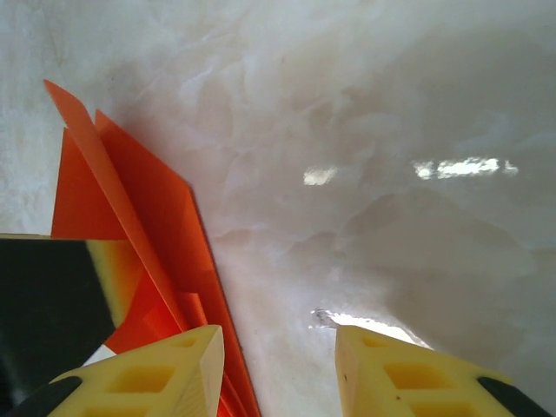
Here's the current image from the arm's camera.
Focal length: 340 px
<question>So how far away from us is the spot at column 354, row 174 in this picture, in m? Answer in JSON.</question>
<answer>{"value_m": 0.104}</answer>
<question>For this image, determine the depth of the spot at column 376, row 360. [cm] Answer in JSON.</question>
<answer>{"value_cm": 6.9}</answer>
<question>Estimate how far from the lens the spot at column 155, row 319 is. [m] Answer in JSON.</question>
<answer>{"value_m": 0.147}</answer>
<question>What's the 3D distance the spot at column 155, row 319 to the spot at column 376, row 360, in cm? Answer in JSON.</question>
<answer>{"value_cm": 10.8}</answer>
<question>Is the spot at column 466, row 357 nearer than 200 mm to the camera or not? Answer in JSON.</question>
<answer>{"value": true}</answer>
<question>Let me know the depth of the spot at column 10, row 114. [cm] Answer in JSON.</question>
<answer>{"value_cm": 28.3}</answer>
